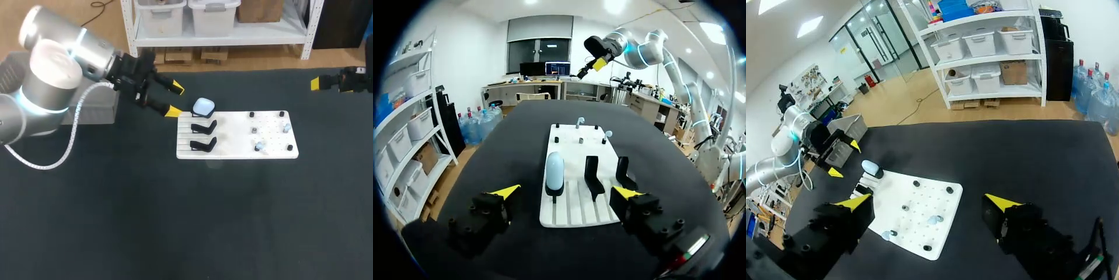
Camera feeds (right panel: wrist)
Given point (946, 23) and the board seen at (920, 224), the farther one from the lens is point (946, 23).
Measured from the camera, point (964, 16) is 97.3 centimeters away.
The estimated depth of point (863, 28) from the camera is 285.5 centimeters.
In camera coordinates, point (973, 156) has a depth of 33.0 centimeters.
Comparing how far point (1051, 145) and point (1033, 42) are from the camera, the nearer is point (1051, 145).
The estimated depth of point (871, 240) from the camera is 26.6 centimeters.
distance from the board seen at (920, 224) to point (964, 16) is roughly 146.3 centimeters
